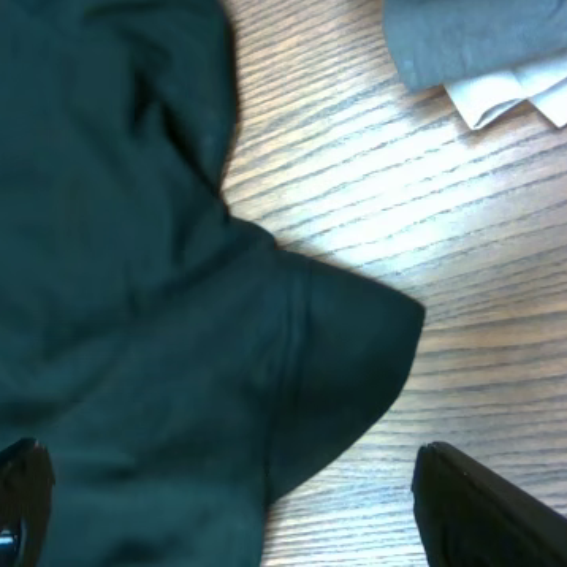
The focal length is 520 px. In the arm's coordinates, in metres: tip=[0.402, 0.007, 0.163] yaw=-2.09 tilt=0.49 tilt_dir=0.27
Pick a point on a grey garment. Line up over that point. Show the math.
Grey garment: at (460, 37)
Going straight down, the gripper lands at: (355, 322)
Offset right in the image ≈ 0.040 m
Offset up in the image ≈ 0.111 m
Image right, in the arm's axes = (cos(yaw), sin(yaw)) = (cos(-2.09), sin(-2.09)) = (-0.496, -0.868)
Image up, in the arm's axes = (-sin(yaw), cos(yaw)) = (0.868, -0.496)
Move = offset right × image right + offset up × image up = 0.040 × (-0.496, -0.868) + 0.111 × (0.868, -0.496) = (0.077, -0.090) m
New position = tip + move = (0.402, 0.007) + (0.077, -0.090) = (0.479, -0.083) m
Length of the move = √(0.077² + (-0.090)²) = 0.118 m
Lined up to begin with (within 0.02 m)? 0.118 ≥ 0.02, so no
